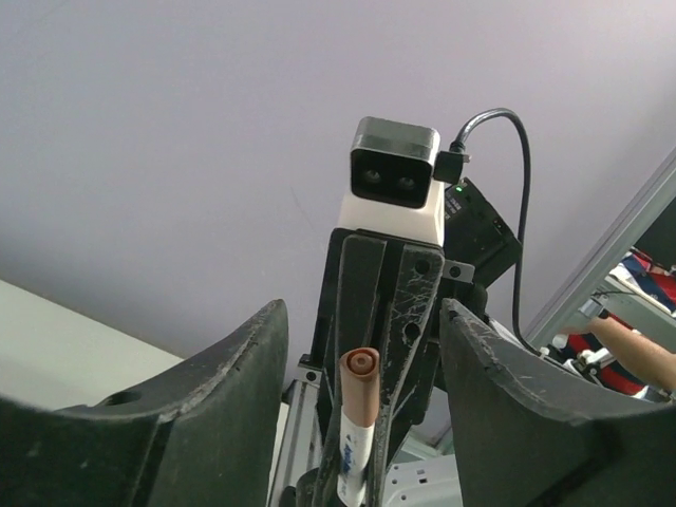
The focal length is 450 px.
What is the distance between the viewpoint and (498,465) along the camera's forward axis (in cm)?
7.5

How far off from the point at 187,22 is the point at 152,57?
65 millimetres

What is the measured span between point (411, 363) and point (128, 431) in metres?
0.198

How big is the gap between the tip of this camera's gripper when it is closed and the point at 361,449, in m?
0.057

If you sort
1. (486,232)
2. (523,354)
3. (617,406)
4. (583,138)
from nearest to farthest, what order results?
(617,406) < (523,354) < (486,232) < (583,138)

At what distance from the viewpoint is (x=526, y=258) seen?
2.290 ft

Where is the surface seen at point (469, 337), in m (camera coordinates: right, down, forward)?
(0.031, 0.020, 0.106)

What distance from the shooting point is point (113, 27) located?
592 millimetres

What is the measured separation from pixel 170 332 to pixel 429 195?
635 mm

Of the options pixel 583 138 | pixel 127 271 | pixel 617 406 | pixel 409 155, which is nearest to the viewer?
pixel 617 406

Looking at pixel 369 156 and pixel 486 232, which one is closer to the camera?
pixel 369 156

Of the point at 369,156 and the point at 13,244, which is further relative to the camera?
the point at 13,244

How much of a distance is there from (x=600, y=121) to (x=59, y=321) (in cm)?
81.2

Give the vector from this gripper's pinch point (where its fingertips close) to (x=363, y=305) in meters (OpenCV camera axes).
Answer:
(0.004, 0.007, 0.074)

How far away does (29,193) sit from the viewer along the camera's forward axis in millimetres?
680

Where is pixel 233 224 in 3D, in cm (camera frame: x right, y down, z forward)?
(-15.4, -4.3, 69.1)

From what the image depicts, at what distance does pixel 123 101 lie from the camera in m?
0.627

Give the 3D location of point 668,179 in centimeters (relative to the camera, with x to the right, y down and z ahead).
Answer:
(48.0, -10.8, 62.4)

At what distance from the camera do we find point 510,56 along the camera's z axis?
0.585 meters

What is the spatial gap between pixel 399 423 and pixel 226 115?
1.684 ft

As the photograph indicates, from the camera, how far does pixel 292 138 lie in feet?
2.096

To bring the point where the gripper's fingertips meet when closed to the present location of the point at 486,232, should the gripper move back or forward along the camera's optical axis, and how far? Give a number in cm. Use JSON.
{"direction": "forward", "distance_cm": 15.1}

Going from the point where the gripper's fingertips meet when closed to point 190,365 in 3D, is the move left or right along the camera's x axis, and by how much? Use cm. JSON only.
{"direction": "left", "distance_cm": 3.9}

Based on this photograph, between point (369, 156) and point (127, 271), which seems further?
point (127, 271)

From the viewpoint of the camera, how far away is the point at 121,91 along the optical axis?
62.1cm

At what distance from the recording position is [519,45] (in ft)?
1.901

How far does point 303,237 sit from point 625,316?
675 millimetres
